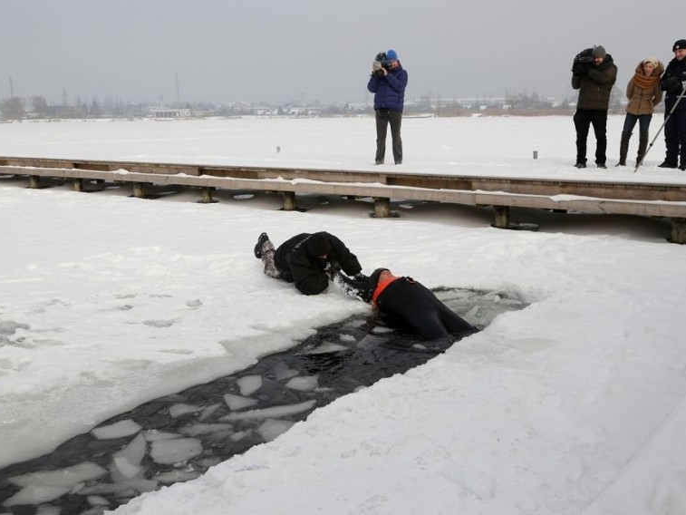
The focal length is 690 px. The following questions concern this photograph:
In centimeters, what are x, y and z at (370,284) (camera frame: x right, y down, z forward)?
(23, 23, 588)

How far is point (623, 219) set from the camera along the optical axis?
30.2ft

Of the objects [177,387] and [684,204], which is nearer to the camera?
[177,387]

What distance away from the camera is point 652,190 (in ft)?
26.2

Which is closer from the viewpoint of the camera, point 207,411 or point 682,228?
point 207,411

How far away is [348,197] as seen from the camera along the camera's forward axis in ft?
40.3

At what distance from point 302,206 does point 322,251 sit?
552 centimetres

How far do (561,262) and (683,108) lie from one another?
15.5 ft

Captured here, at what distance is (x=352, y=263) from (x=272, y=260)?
1042 mm

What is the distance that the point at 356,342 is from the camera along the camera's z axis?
17.1ft

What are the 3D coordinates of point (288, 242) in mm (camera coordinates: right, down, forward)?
(-528, -145, 6648)

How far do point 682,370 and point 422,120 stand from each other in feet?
193

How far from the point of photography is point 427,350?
4.98 metres

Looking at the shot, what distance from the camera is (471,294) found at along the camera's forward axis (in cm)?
634

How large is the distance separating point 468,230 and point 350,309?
11.6 feet

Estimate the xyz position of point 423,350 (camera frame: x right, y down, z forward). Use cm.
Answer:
(59, 67, 499)

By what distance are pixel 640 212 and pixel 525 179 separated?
1534 mm

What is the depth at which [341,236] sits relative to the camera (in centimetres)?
887

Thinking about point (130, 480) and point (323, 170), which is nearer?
point (130, 480)

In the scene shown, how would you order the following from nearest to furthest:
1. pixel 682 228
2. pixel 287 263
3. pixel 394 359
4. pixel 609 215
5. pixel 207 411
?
pixel 207 411
pixel 394 359
pixel 287 263
pixel 682 228
pixel 609 215

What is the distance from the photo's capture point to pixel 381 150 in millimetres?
12756

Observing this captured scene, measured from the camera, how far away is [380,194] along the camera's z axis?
10.0 meters

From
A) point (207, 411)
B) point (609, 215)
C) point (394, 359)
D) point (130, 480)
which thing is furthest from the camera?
point (609, 215)
